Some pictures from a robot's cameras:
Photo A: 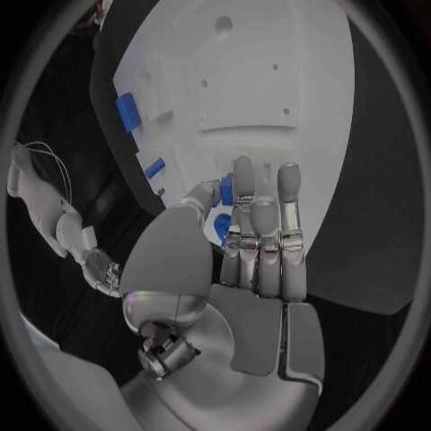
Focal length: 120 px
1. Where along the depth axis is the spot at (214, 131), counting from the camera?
~0.130m.
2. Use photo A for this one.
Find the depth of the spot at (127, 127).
~0.166m.
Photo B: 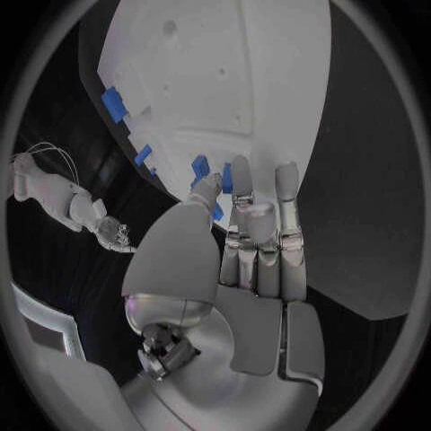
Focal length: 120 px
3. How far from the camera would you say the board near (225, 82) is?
~0.071m.
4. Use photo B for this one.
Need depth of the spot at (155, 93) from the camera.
~0.114m.
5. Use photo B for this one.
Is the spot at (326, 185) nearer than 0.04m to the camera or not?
No.
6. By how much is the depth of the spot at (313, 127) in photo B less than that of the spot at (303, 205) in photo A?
0.061m.
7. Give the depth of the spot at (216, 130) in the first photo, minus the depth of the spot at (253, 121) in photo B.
0.041m.
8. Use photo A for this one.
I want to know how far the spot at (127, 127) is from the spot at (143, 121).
~0.031m.
